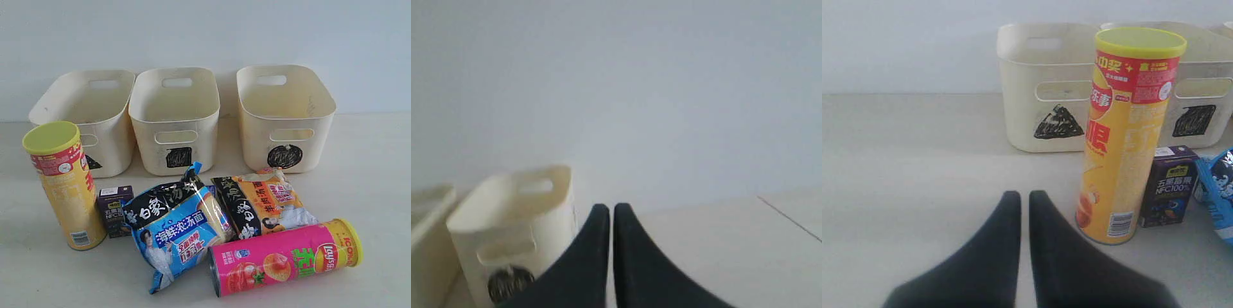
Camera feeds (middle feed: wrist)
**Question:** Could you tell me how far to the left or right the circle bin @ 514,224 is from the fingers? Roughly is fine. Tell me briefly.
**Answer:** I'd say 133 millimetres left.

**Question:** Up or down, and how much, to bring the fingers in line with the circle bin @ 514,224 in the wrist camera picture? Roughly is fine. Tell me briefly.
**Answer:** The circle bin @ 514,224 is 186 millimetres down.

